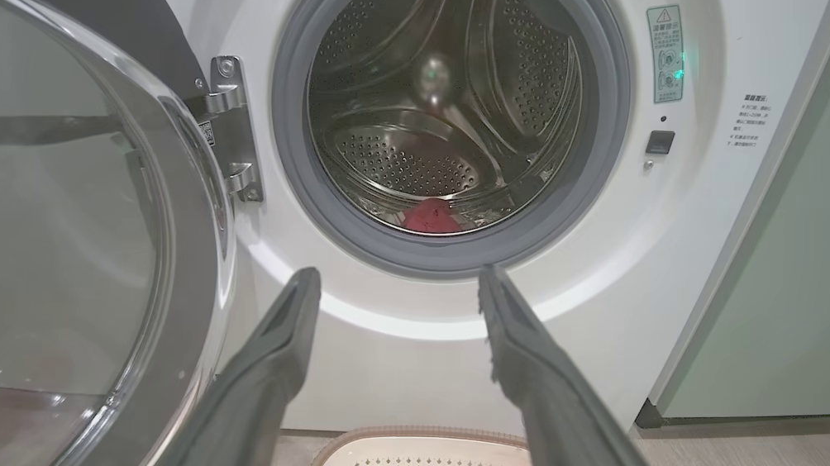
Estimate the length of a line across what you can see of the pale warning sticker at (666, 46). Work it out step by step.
True size ≈ 8.2 cm
Edges: (663, 6), (671, 101)
Size in pixels = √((671 - 663)² + (101 - 6)²) = 95 px
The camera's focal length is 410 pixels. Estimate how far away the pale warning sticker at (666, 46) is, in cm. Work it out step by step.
Depth = focal length × true size / size in pixels = 410 × 8.2 / 95 = 35.4 cm
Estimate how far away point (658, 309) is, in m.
0.469
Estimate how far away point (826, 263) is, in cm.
43.8
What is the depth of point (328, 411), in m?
0.592
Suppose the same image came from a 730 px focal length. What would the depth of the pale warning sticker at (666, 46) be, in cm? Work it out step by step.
Depth = focal length × true size / size in pixels = 730 × 8.2 / 95 = 63.0 cm
